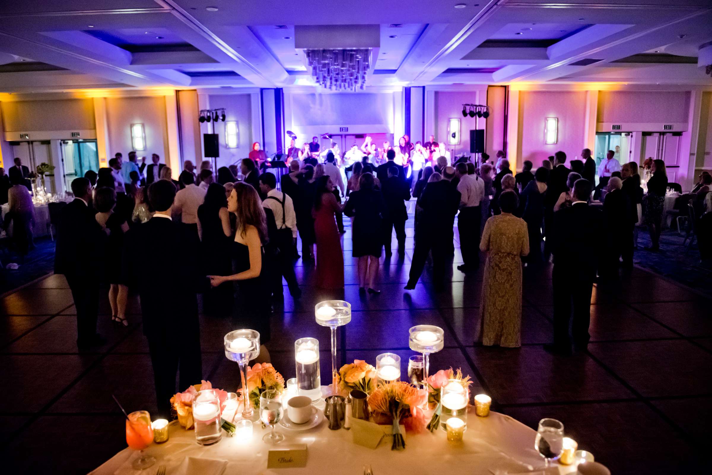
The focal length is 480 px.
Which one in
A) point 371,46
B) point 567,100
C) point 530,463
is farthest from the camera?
point 567,100

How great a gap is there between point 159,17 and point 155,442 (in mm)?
6058

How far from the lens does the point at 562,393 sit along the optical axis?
352 centimetres

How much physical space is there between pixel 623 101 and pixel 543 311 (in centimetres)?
1306

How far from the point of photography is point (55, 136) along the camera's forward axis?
15500mm

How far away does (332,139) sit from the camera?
16.1 metres

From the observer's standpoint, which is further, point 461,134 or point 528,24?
point 461,134

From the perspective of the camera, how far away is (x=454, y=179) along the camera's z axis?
22.4 feet

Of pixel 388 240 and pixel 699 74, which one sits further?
pixel 699 74

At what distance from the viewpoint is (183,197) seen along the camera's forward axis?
18.5ft

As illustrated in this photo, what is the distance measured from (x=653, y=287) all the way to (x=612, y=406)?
10.7 ft

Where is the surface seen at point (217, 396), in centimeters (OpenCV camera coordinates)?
(-57, 65, 196)

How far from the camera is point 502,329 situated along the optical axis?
4.27 metres

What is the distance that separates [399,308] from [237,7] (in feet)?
13.6

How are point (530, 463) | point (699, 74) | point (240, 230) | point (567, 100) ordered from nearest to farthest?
1. point (530, 463)
2. point (240, 230)
3. point (699, 74)
4. point (567, 100)

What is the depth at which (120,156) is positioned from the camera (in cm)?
991

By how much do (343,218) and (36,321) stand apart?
7569mm

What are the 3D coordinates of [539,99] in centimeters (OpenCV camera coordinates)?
(581, -438, 1521)

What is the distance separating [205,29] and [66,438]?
19.7ft

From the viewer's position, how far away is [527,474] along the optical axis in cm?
170

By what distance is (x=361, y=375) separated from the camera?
209cm

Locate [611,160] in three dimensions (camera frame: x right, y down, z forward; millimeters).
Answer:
(6063, -1835, 11406)

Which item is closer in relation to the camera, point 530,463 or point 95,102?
point 530,463
